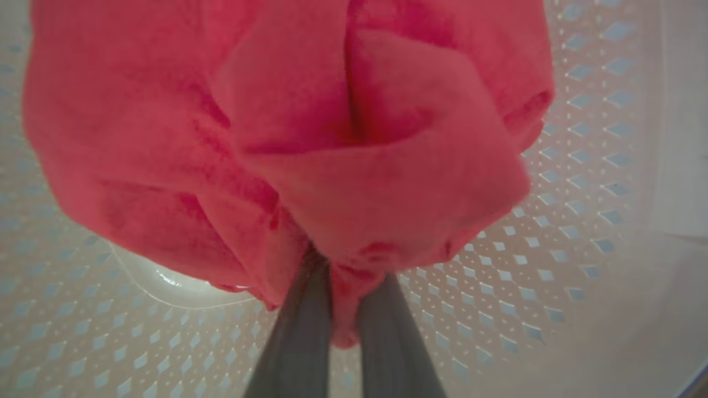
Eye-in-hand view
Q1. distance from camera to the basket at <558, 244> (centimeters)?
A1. That's 14.6 centimeters.

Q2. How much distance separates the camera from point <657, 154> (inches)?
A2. I'd say 4.2 inches.

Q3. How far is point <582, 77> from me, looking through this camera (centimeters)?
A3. The depth is 12.7 centimeters.

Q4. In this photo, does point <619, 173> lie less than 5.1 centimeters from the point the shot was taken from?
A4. no

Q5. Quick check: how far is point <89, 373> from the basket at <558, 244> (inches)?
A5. ~9.7 inches

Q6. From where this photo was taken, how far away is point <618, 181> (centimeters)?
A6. I'd estimate 12.2 centimeters.

